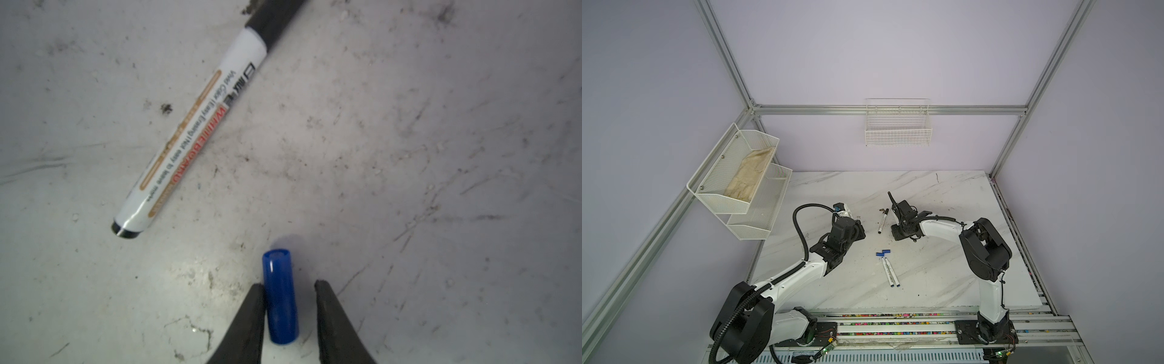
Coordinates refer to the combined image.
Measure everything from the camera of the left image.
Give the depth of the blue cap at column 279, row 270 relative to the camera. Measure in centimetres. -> 8.9 cm.
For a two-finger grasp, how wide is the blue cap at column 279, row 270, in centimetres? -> It measures about 1.3 cm.
